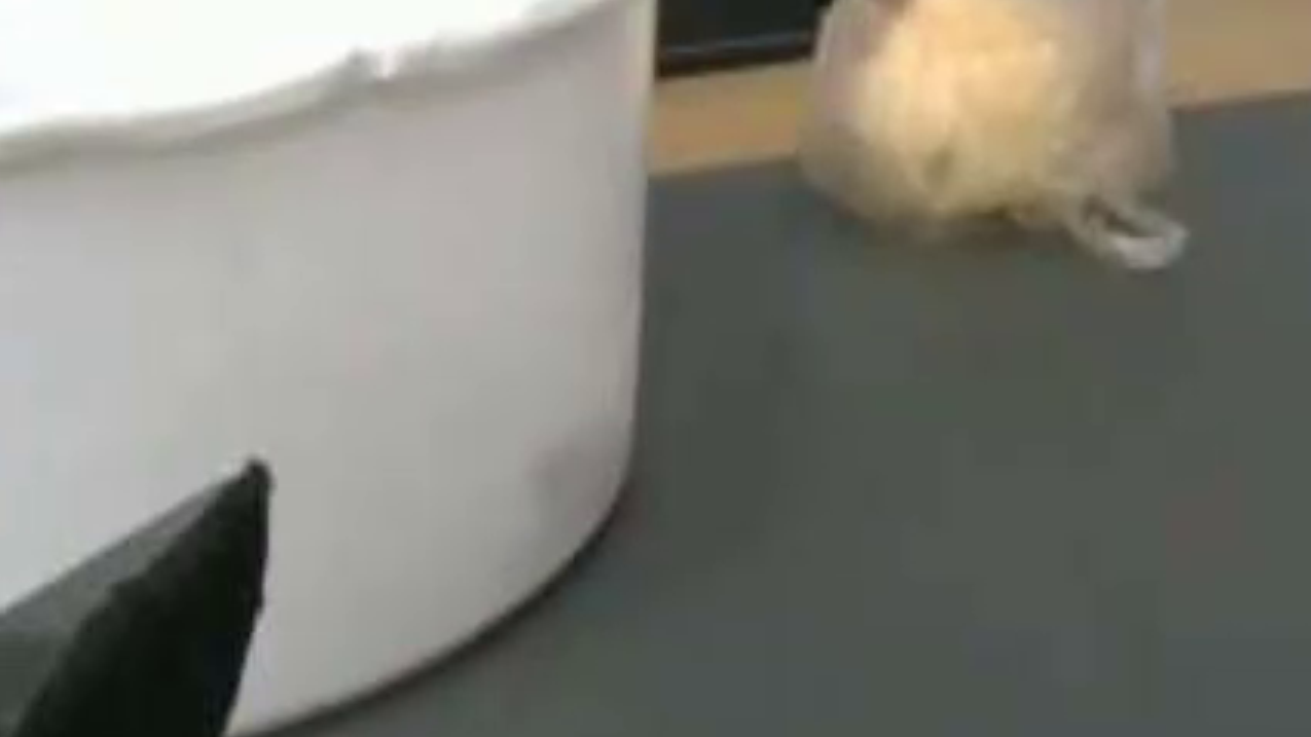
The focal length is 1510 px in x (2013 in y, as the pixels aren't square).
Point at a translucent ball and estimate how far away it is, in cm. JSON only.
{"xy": [985, 78], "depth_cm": 44.9}
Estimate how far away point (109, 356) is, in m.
0.240
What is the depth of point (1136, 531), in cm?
31.2
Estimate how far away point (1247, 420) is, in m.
0.350
